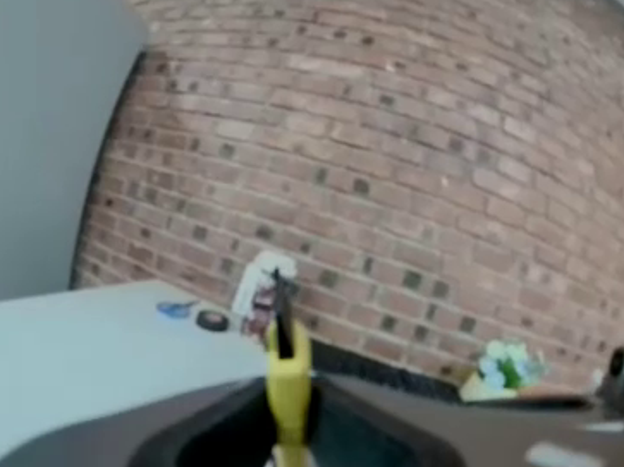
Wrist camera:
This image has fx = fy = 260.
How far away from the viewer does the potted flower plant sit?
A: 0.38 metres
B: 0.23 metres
A
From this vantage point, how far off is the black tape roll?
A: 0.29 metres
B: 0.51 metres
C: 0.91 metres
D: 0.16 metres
B
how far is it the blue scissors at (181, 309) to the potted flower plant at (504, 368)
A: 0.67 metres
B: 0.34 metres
A
